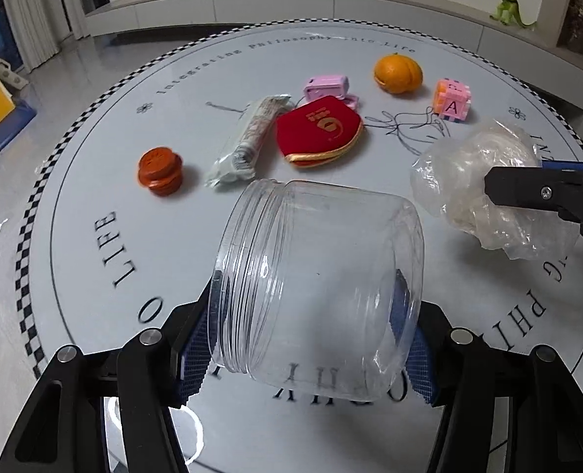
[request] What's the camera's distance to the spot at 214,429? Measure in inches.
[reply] 6 inches
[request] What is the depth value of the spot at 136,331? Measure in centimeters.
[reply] 19 centimeters
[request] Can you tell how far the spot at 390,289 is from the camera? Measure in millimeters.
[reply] 85 millimeters
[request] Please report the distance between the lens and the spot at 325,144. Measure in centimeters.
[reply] 25 centimeters
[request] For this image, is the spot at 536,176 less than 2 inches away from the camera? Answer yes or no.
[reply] no
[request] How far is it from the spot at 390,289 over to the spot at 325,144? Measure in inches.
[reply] 7 inches
